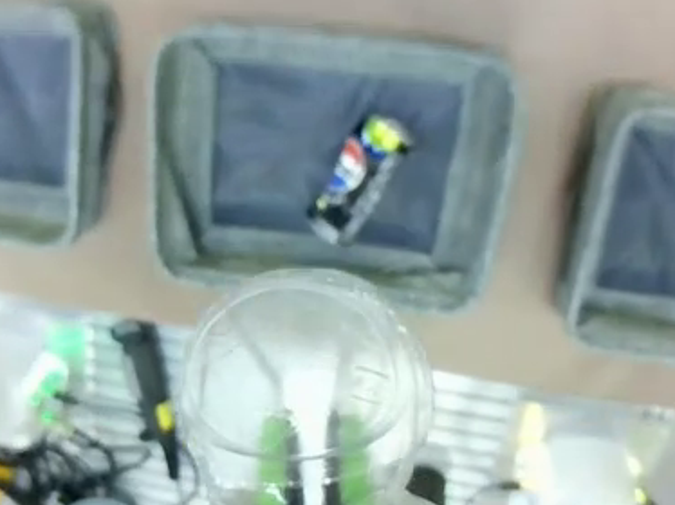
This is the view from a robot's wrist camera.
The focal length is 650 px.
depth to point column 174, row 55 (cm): 51.2
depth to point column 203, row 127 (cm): 57.3
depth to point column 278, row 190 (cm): 59.7
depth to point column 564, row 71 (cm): 54.3
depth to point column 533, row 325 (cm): 63.6
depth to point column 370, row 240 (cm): 60.8
